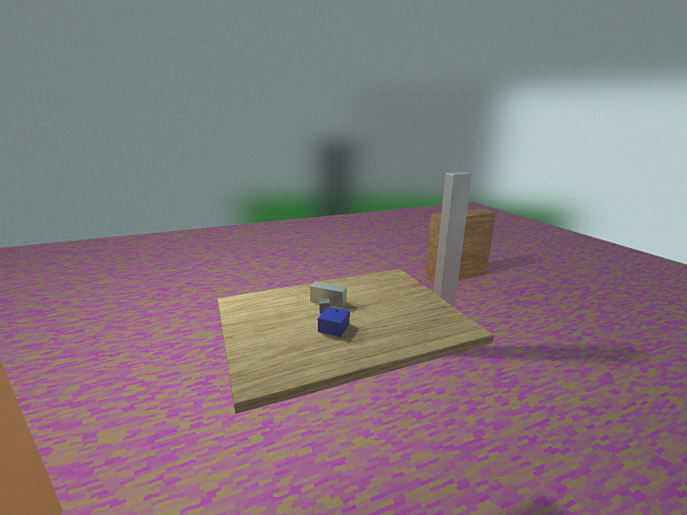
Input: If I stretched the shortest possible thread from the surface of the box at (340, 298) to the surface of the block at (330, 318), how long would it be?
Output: 0.082 metres.
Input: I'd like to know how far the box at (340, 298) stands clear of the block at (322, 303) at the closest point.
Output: 0.019 metres.
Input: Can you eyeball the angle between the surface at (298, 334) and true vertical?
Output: 90°.
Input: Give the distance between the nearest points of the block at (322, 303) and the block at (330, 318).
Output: 0.036 metres.
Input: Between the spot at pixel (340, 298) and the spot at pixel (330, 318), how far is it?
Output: 0.145 metres.
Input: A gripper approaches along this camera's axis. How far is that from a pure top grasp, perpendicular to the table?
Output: 69°.
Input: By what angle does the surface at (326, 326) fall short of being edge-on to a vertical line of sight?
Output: 0°.
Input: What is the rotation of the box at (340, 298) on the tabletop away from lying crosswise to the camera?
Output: 21°.
